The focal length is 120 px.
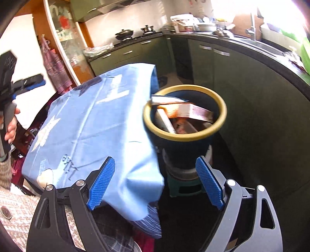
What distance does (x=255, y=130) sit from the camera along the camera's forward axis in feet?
1.360

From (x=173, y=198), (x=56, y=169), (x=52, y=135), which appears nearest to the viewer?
(x=56, y=169)

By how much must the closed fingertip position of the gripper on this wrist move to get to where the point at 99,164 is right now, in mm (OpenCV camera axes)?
(-102, 30, 72)

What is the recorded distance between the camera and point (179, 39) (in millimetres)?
979

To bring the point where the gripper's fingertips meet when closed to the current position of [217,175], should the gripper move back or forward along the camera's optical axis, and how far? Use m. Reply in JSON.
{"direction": "back", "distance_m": 0.053}

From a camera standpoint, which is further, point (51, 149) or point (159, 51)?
point (159, 51)

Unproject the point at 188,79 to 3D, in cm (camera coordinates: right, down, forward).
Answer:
(40.9, -56.5, 126.9)

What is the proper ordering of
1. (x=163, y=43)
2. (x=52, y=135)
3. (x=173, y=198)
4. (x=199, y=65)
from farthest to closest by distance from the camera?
(x=163, y=43) > (x=199, y=65) > (x=173, y=198) > (x=52, y=135)

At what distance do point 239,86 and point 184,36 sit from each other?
74.1 centimetres

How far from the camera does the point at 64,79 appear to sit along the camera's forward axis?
1.120 metres

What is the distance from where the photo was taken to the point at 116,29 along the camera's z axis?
162.3 cm

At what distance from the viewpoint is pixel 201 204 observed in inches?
24.90

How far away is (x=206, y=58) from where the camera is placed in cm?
68.6

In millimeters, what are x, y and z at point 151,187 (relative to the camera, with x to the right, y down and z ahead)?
(-4, 112, 209)

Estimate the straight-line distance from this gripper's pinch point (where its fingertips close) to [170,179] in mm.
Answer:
493

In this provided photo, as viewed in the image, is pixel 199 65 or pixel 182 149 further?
pixel 199 65

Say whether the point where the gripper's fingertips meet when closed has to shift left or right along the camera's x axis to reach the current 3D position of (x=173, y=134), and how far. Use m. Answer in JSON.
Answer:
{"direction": "right", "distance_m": 0.042}

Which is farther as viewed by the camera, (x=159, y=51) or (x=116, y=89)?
(x=159, y=51)

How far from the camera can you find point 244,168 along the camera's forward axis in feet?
1.823

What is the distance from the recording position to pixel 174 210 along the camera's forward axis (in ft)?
2.152

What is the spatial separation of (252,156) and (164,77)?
1.838 meters

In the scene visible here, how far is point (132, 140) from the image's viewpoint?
23.6 cm

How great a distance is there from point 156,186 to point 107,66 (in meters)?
2.004

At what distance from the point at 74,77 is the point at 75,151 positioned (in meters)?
1.412

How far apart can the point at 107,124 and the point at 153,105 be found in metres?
0.166

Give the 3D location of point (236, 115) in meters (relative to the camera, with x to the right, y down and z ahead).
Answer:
(0.474, -0.075, 0.561)

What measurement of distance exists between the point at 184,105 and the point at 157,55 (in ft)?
5.739
